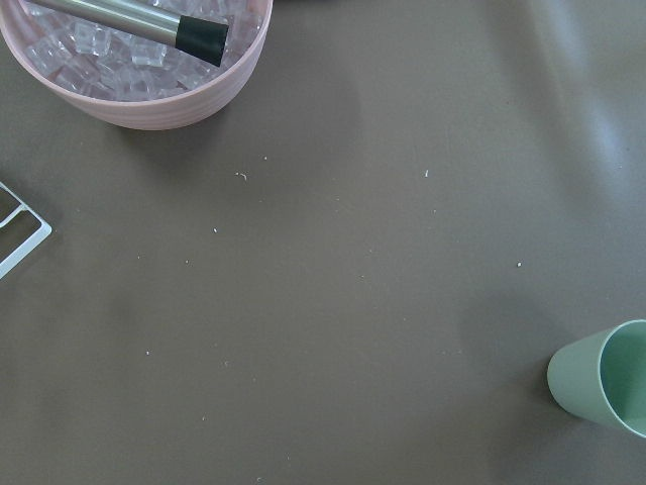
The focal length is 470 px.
real distance the surface at (128,35) to the surface at (188,355)	261 mm
depth reading for the surface at (159,406)	352 mm
foreground pick, the surface at (333,454) vs the surface at (596,207)	the surface at (333,454)
the surface at (188,355) distance from lens	365 mm
